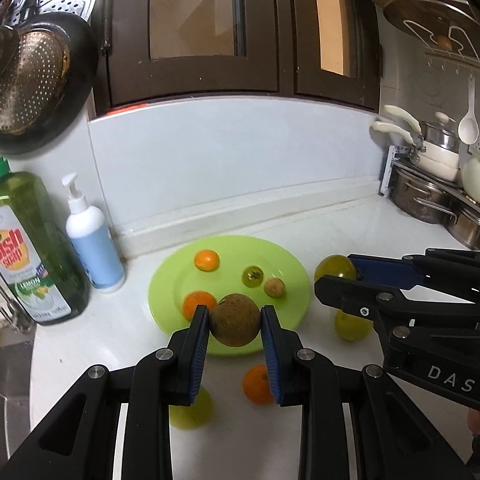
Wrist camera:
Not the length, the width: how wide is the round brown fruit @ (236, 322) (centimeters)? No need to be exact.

3 centimeters

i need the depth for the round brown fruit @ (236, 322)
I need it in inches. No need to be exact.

4 inches

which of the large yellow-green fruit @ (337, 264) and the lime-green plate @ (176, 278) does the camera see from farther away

the lime-green plate

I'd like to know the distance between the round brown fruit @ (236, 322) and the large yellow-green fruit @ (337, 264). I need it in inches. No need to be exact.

3 inches

